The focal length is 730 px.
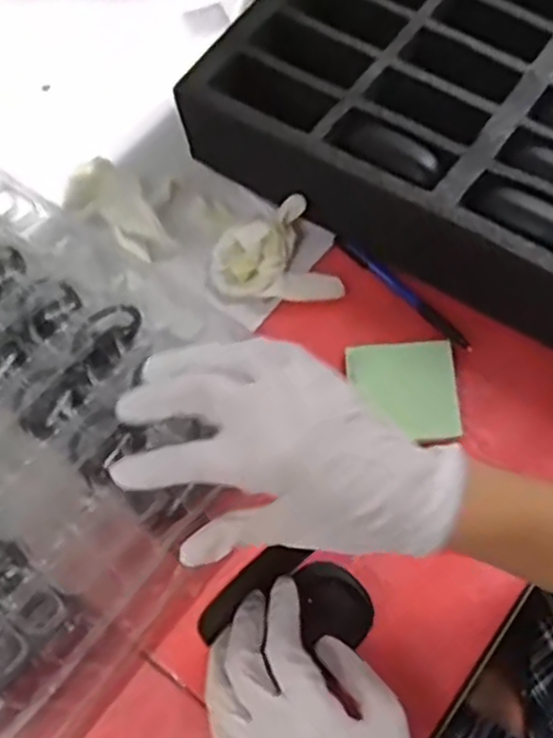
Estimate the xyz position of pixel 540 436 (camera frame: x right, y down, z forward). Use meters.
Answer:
(0.194, 0.049, 0.519)

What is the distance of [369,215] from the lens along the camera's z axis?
1.783 feet

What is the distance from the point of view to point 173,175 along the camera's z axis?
0.634 metres

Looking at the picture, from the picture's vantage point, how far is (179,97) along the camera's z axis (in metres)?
0.579

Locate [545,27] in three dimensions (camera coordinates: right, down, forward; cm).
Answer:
(21.6, -27.1, 59.1)

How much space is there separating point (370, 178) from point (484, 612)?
300mm

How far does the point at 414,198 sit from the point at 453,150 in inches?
2.13

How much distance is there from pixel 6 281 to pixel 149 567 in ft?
0.687

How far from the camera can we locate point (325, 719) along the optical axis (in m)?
0.365

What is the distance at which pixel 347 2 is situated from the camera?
0.611m

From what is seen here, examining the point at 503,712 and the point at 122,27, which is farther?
the point at 122,27

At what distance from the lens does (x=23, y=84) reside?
72.2 cm

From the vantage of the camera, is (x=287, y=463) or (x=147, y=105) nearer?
(x=287, y=463)

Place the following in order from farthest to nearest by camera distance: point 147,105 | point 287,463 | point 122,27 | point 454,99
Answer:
point 122,27
point 147,105
point 454,99
point 287,463

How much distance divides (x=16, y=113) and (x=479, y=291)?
0.451 m

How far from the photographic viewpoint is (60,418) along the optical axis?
43.7 centimetres

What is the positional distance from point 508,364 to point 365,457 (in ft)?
0.745

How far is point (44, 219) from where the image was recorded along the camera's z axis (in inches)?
19.69

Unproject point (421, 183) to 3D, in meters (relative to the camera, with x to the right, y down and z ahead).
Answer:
(0.103, -0.129, 0.518)

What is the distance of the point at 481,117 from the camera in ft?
1.778

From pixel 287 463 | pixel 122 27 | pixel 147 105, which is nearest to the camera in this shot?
pixel 287 463

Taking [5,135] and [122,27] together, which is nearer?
[5,135]

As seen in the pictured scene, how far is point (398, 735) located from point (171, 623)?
0.162 m
